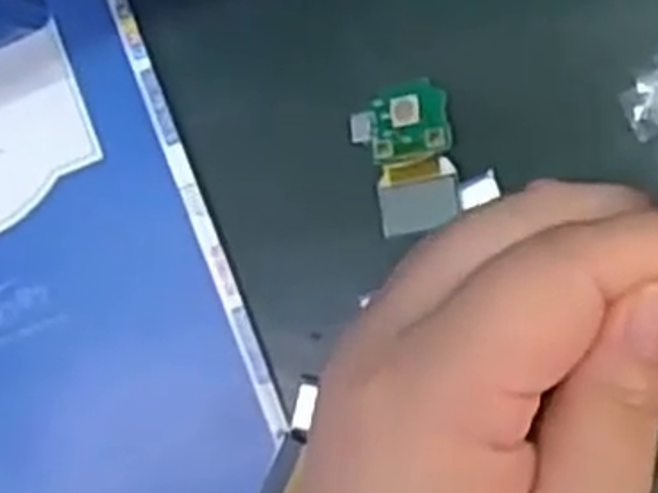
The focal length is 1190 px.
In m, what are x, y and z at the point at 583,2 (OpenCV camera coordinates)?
(0.065, -0.063, 0.298)

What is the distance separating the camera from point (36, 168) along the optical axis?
0.333 m

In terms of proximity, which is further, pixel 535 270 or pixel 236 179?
pixel 236 179

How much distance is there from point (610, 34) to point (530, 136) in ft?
0.109

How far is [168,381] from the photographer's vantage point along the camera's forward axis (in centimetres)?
32.4

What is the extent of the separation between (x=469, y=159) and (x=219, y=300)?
0.076 metres

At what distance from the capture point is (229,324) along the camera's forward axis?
12.49 inches

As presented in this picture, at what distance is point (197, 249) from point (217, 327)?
0.021m

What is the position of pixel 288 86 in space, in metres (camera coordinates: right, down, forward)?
(-0.010, -0.042, 0.315)

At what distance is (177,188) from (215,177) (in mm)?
10

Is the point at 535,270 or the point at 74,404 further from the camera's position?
the point at 74,404

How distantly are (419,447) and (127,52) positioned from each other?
0.529 ft

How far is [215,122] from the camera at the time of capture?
32.1cm

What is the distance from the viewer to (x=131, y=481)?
32.9 cm

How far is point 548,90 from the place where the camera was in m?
0.302

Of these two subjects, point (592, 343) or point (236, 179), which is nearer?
point (592, 343)

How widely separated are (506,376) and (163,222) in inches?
5.54

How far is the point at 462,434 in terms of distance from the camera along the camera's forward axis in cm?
20.3

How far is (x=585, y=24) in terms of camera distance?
0.978ft

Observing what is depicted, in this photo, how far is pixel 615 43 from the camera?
29.7 cm

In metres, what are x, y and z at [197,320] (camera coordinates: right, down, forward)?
(-0.034, 0.020, 0.319)
